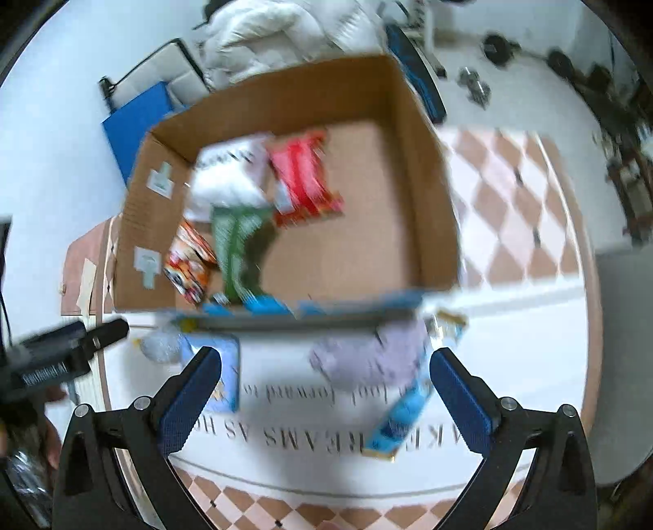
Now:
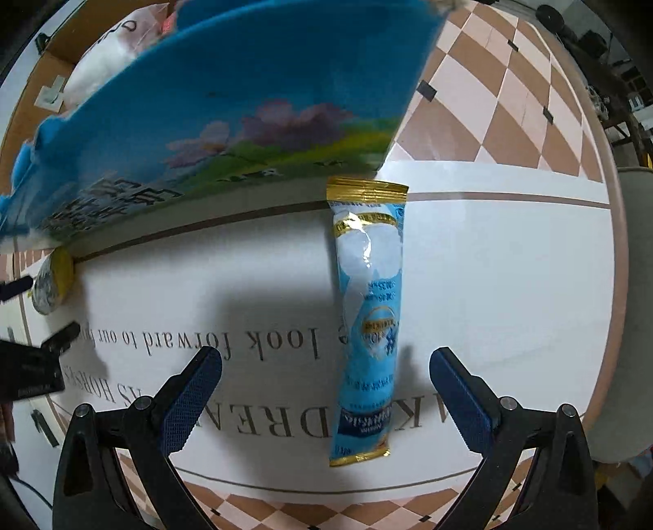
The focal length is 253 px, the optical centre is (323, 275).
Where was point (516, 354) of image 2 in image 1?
hidden
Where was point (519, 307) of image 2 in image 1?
[503, 371]
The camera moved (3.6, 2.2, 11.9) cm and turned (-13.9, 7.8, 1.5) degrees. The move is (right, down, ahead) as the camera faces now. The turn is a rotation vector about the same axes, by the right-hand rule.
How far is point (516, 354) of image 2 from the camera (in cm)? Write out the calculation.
Same point in image 1: hidden, so can't triangulate
Depth by eye ≈ 13.0 cm
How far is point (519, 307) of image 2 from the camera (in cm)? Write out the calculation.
Same point in image 1: (503, 371)
Lens distortion: too large to triangulate
Depth by eye ≈ 12.7 cm
